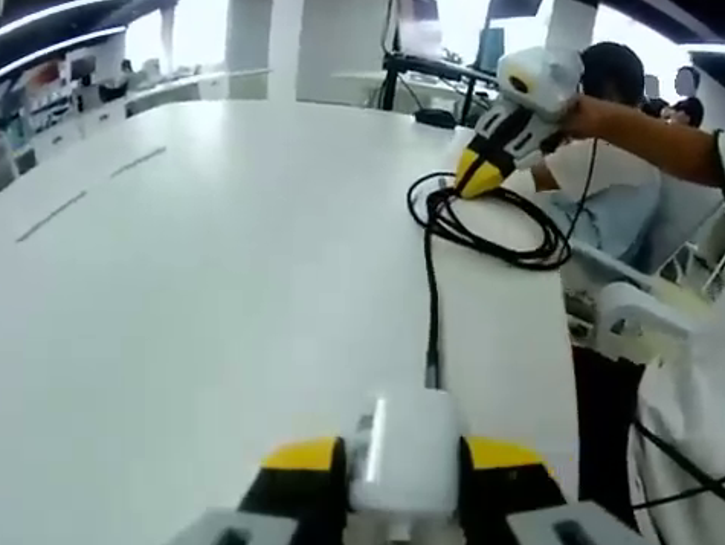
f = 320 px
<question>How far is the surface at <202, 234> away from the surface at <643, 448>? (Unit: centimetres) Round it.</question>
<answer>48 centimetres</answer>
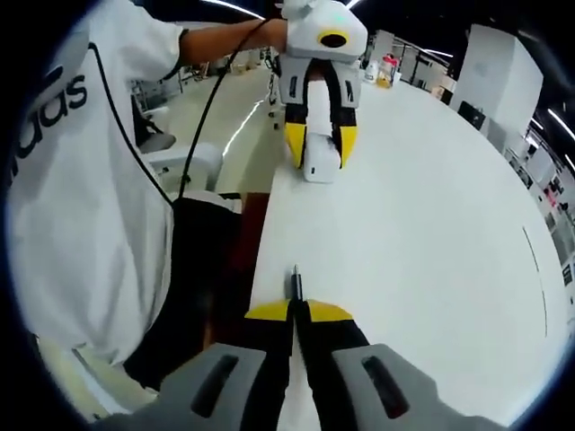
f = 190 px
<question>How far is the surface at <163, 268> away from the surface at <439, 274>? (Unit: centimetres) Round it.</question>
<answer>38 centimetres</answer>
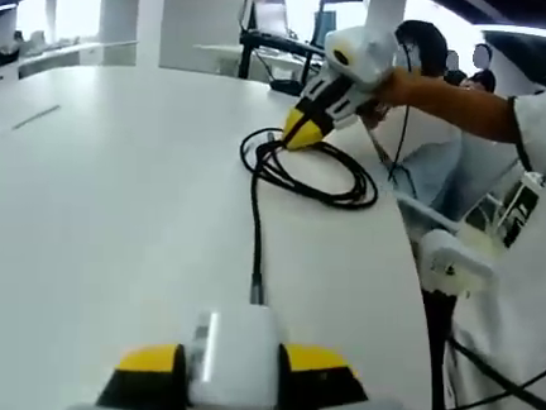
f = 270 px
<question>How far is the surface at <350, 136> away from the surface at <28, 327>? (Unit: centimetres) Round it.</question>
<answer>53 centimetres</answer>
